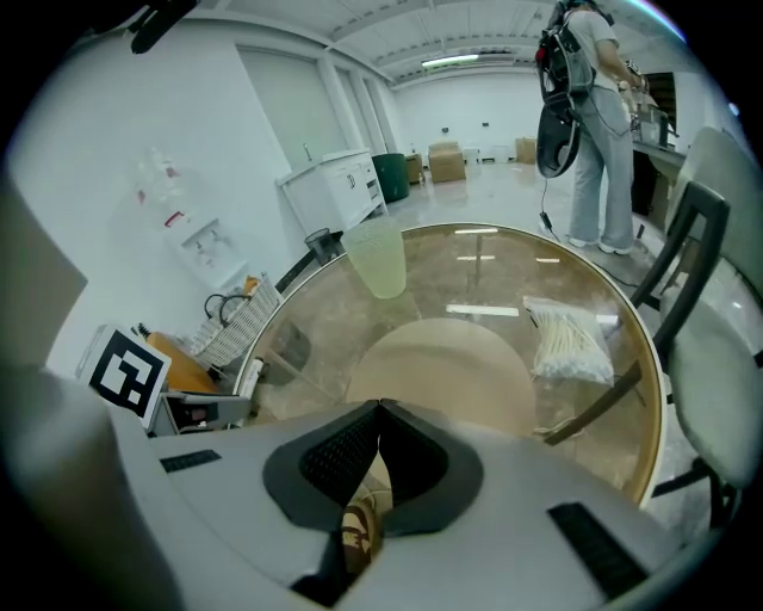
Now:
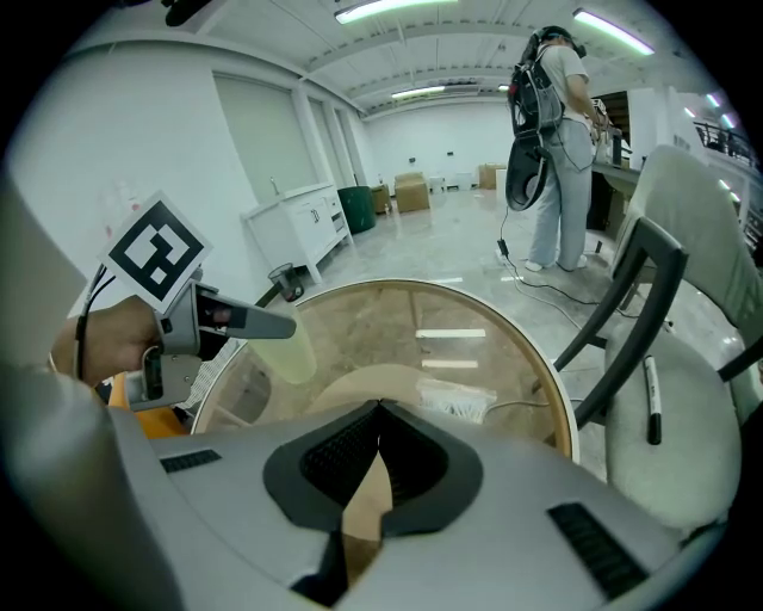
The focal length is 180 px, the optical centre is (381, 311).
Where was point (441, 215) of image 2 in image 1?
[477, 187]
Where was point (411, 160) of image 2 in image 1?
[444, 130]
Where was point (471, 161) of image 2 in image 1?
[508, 133]
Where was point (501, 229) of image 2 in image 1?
[542, 204]
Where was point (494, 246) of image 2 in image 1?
[536, 219]
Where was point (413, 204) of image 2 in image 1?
[448, 174]
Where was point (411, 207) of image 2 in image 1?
[447, 177]
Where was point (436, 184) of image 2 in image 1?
[471, 155]
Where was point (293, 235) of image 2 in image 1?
[330, 200]
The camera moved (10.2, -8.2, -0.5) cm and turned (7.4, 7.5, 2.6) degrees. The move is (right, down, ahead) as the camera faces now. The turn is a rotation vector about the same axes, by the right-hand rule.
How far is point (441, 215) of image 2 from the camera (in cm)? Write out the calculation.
Match in image 1: (477, 187)
Lens distortion: too large to triangulate
Estimated depth ≈ 244.7 cm
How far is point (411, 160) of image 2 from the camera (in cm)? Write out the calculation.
Match in image 1: (444, 130)
Lens distortion: too large to triangulate
Estimated depth ≈ 429.2 cm
